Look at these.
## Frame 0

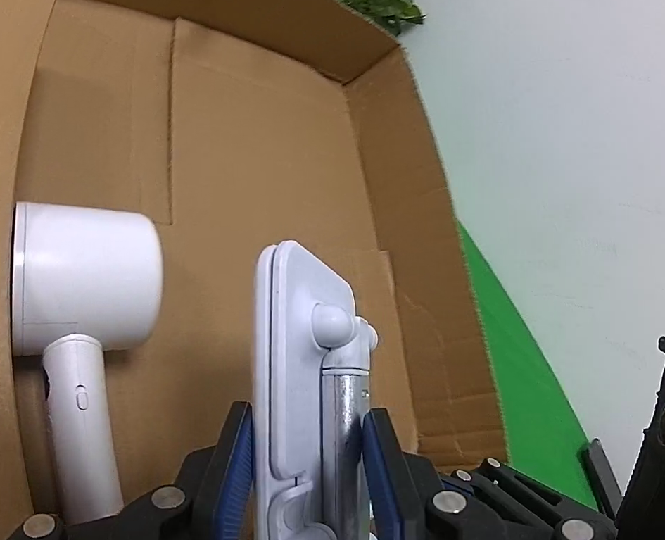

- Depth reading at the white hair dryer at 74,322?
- 12.2 cm
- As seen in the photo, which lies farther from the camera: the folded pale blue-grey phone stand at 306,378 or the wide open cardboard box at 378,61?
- The wide open cardboard box
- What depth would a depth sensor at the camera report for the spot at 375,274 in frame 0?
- 30.5 cm
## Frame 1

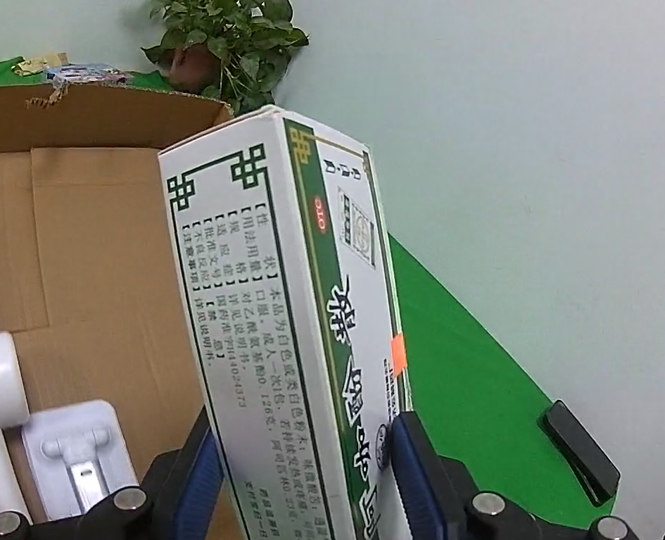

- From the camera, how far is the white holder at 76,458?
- 19.4 cm
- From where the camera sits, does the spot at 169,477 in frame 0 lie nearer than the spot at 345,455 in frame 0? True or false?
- False
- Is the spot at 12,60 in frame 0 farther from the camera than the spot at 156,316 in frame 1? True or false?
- False
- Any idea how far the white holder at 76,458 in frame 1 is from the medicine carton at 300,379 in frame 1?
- 19.2 cm
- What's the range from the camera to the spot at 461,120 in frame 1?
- 65.4 cm
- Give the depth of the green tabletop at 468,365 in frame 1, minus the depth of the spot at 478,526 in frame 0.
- 47.5 cm
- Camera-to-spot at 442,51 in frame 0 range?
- 80.9 cm
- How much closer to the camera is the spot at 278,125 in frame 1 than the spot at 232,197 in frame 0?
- 15.7 cm
